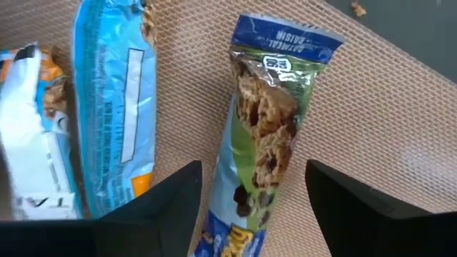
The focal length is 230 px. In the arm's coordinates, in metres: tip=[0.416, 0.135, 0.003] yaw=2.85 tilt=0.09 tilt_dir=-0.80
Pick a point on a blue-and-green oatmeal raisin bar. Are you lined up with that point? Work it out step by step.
Blue-and-green oatmeal raisin bar: at (264, 135)
Going straight down, the gripper lands at: (253, 168)
Error right in the image ≈ 0.004 m
Error up in the image ≈ 0.022 m
Image right, in the arm's axes = (cos(yaw), sin(yaw)) = (cos(2.85), sin(2.85)) = (-0.958, 0.287)
Image up, in the arm's axes = (-sin(yaw), cos(yaw)) = (-0.287, -0.958)
Move = error right × image right + error up × image up = 0.004 × (-0.958, 0.287) + 0.022 × (-0.287, -0.958) = (-0.010, -0.020) m
Target = tip + move = (0.416, 0.135) + (-0.010, -0.020) = (0.406, 0.115) m
Length of the move = √((-0.010)² + (-0.020)²) = 0.022 m
Lined up (within 0.02 m)? 0.022 ≥ 0.02, so no
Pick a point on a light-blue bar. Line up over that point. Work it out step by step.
Light-blue bar: at (114, 107)
Going straight down, the gripper lands at: (253, 168)
Error right in the image ≈ -0.054 m
Error up in the image ≈ 0.033 m
Image right, in the arm's axes = (cos(yaw), sin(yaw)) = (cos(2.85), sin(2.85)) = (-0.958, 0.287)
Image up, in the arm's axes = (-sin(yaw), cos(yaw)) = (-0.287, -0.958)
Move = error right × image right + error up × image up = -0.054 × (-0.958, 0.287) + 0.033 × (-0.287, -0.958) = (0.042, -0.047) m
Target = tip + move = (0.416, 0.135) + (0.042, -0.047) = (0.458, 0.088) m
Length of the move = √(0.042² + (-0.047)²) = 0.063 m
Lined up to begin with (within 0.02 m)? 0.063 ≥ 0.02, so no
